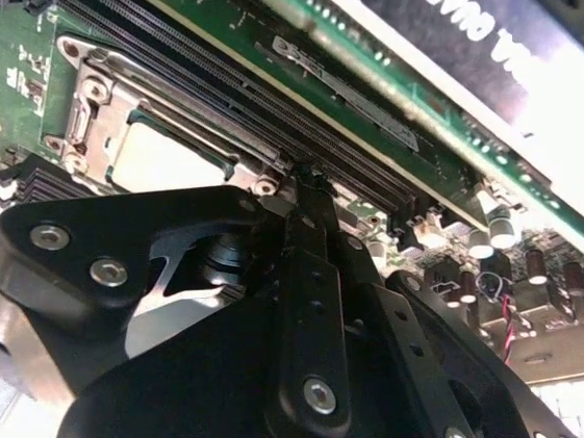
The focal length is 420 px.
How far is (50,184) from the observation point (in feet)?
0.61

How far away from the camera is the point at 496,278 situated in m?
0.16

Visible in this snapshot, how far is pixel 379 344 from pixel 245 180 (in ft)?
0.29

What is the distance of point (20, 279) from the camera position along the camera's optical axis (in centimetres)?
6.5

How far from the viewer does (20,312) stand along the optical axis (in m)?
0.07

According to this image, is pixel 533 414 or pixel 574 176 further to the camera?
pixel 533 414

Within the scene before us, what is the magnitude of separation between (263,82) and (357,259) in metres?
0.06

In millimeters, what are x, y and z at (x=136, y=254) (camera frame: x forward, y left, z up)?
(77, 29, -7)

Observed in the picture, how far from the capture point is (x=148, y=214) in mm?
88

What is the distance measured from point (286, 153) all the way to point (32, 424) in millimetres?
164

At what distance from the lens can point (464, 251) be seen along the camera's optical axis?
17.2 cm

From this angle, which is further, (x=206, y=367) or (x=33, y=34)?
(x=33, y=34)

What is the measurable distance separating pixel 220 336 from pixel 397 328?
0.121 ft

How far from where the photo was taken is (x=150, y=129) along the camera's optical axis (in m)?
0.14

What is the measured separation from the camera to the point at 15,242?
2.59 inches

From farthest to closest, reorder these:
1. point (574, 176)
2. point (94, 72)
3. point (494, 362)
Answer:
point (94, 72), point (494, 362), point (574, 176)

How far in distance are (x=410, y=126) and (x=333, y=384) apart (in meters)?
0.08

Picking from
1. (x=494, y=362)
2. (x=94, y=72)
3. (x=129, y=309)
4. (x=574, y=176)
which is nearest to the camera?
(x=574, y=176)

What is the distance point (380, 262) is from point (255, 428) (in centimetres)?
12.4

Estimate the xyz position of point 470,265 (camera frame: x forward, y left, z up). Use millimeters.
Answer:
(177, -75, -20)

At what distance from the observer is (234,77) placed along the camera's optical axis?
126 mm

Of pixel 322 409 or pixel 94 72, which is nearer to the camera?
pixel 322 409

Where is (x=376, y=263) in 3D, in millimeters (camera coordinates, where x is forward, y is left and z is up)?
(177, -36, -19)
